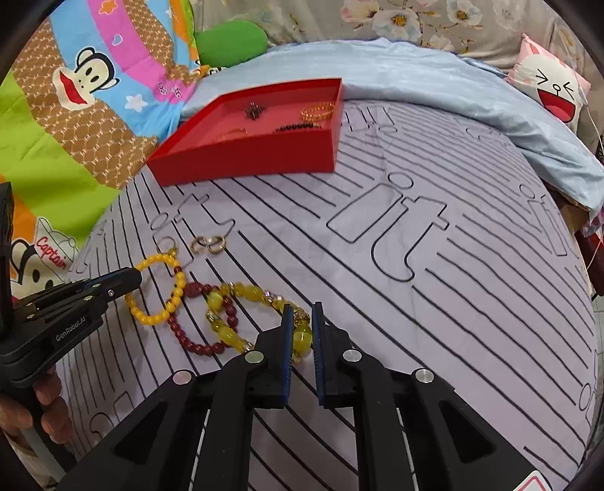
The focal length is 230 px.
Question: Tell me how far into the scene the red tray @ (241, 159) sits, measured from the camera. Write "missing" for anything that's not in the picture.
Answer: around 22.6 cm

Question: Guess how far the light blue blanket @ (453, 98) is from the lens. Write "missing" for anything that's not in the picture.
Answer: around 28.6 cm

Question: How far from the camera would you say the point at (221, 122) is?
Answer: around 37.9 cm

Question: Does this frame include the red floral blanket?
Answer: nope

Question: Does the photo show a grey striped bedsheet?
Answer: yep

